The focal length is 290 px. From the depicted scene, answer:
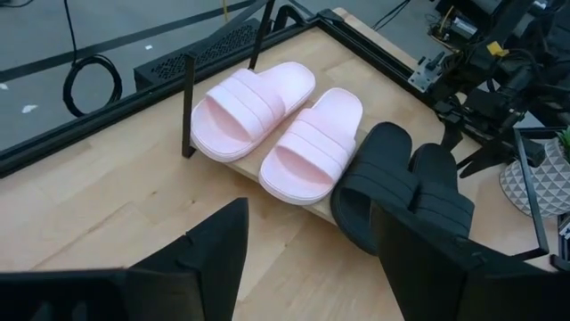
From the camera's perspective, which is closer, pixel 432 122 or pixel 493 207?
pixel 493 207

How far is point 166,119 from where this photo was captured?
445 mm

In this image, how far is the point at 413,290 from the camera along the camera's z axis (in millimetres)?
78

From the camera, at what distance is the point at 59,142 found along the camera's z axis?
36.1 cm

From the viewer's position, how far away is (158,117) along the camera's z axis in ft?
1.449

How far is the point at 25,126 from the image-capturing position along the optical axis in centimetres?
121.4

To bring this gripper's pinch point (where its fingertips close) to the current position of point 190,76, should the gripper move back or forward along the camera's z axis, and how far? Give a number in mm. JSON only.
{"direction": "forward", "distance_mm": 193}

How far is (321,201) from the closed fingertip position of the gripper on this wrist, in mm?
274

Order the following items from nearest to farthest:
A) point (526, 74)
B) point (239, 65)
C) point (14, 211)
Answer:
1. point (14, 211)
2. point (526, 74)
3. point (239, 65)

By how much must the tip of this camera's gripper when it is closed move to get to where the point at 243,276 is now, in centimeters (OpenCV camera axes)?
(-6.4, 12.0, 24.3)

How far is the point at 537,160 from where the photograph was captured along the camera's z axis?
1.418ft

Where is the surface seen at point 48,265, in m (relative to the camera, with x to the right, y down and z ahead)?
(-0.250, 0.107, 0.298)

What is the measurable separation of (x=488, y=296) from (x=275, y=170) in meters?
0.328

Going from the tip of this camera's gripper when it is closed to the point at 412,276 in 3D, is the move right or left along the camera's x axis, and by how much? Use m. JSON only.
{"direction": "right", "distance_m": 0.024}

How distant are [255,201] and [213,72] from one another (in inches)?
10.25

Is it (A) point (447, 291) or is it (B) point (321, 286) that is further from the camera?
(B) point (321, 286)

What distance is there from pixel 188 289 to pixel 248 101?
346 mm

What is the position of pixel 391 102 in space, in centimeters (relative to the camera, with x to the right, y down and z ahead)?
(24.2, -14.2, 67.0)

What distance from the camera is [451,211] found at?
1.306 feet

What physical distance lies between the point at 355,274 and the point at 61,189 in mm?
390

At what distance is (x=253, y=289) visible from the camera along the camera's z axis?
13.67 inches

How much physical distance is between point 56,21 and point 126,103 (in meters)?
1.737

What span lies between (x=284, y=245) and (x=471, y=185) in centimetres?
43.5

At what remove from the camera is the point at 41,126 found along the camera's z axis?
1.235 m

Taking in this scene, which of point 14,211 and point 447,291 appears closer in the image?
point 447,291

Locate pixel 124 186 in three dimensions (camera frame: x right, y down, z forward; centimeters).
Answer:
(-20.9, 3.0, 36.8)

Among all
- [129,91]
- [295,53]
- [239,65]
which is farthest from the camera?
[129,91]
